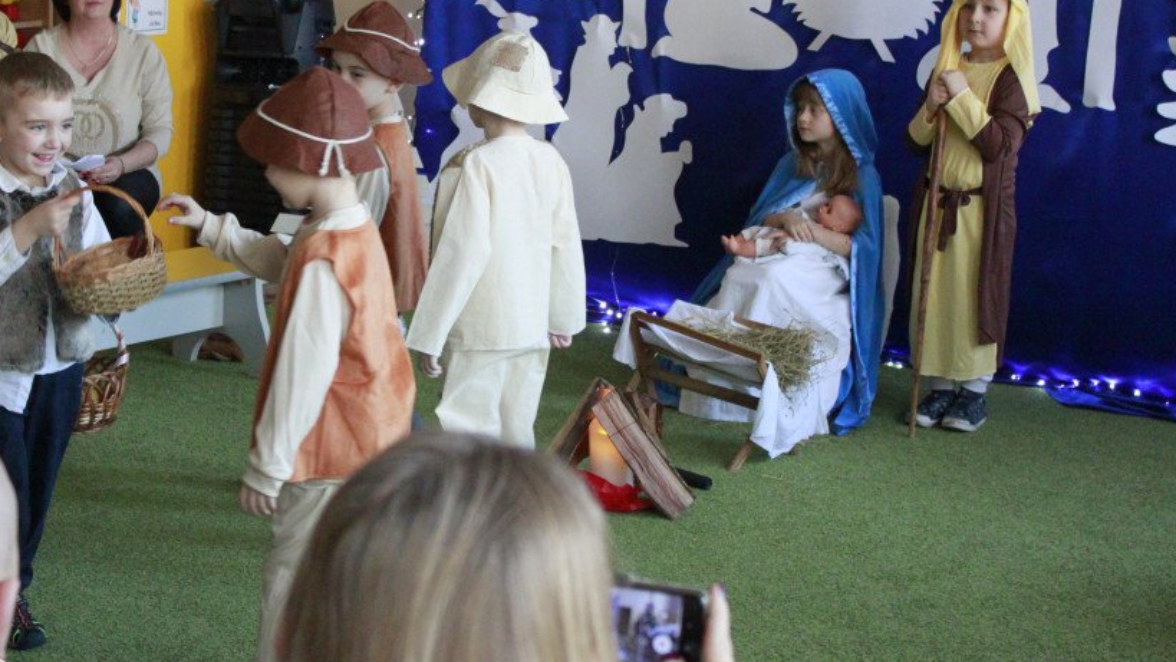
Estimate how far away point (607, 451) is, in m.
4.19
